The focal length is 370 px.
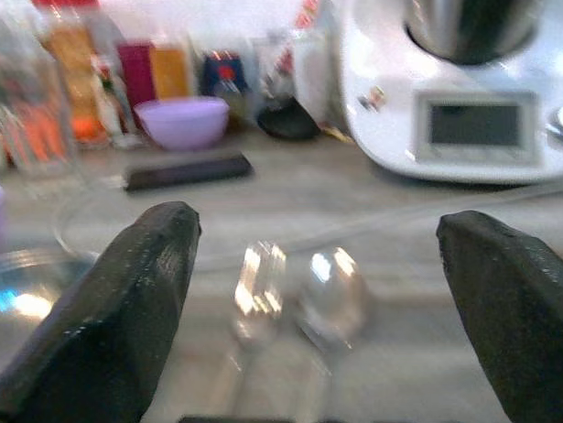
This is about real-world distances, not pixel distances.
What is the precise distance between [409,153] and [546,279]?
0.356 metres

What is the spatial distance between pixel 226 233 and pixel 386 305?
157mm

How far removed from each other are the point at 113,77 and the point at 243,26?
0.820 ft

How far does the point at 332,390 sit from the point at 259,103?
56.1cm

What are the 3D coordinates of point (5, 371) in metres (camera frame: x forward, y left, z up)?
(0.052, 0.038, -0.022)

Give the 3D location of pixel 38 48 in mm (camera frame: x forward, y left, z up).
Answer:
(660, 437, 294)

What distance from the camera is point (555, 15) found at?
0.410 meters

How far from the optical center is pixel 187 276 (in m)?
0.091

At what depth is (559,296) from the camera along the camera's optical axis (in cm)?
6.2

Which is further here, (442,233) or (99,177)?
(99,177)

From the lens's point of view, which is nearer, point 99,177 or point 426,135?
point 426,135

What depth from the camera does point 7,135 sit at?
401mm

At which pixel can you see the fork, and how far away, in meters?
(254,296), 0.249 meters

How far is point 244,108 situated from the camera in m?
0.675

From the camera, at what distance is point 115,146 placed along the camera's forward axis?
622 mm

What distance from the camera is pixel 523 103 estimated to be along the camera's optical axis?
38.8 centimetres

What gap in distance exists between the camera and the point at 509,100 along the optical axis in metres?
0.392

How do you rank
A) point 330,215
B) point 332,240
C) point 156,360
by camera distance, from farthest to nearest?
1. point 330,215
2. point 332,240
3. point 156,360
